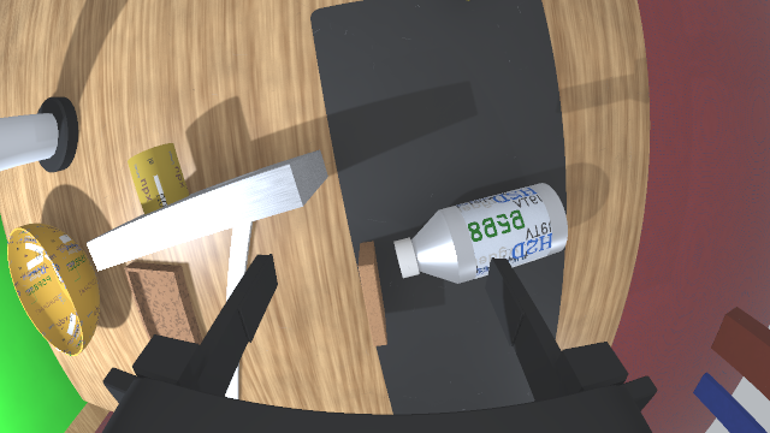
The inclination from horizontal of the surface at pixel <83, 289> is 76 deg.
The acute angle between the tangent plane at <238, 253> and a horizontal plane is 0 deg.
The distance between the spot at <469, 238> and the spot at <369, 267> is 3 inches.
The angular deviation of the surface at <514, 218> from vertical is 52 deg.
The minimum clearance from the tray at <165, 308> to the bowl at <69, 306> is 2 inches.
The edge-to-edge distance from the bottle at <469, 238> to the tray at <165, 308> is 9 inches.
